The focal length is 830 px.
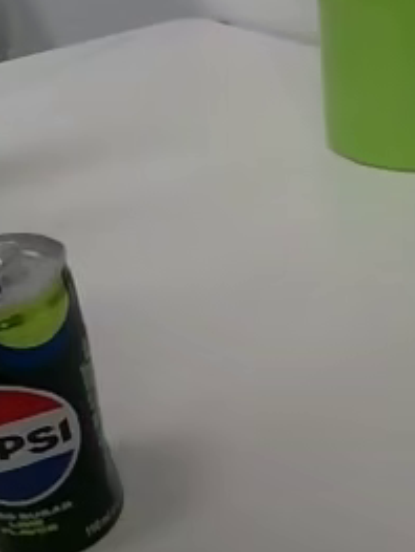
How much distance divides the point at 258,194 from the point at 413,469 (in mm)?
274

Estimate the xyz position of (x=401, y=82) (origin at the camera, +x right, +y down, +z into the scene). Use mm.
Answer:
(120, -119, 519)

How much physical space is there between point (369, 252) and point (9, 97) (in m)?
0.497

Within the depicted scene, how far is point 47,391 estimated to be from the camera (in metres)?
0.246

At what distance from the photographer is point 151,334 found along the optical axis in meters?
0.404

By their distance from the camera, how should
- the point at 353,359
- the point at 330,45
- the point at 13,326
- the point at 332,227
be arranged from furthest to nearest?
the point at 330,45 > the point at 332,227 > the point at 353,359 > the point at 13,326

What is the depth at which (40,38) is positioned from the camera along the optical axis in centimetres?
156.6

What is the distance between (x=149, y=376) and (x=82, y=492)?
10.8 centimetres

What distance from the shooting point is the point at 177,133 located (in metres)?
0.668

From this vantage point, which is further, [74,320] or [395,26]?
[395,26]

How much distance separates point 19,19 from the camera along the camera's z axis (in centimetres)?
163.4

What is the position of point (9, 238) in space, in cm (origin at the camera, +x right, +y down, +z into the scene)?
(-6.3, -1.2, 26.6)

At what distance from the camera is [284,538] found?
277mm

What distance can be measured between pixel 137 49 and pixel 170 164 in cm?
37.2

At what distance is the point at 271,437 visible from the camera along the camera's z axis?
0.324m

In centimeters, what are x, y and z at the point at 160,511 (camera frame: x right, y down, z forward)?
(-1.7, 8.5, 29.5)

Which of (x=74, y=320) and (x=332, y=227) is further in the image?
(x=332, y=227)

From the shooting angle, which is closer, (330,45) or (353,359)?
(353,359)

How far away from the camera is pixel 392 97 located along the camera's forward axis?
0.526m

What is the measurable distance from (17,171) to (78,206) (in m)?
0.103

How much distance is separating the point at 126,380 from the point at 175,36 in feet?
2.245

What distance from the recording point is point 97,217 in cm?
53.9

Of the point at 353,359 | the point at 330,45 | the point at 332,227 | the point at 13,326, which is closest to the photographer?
the point at 13,326
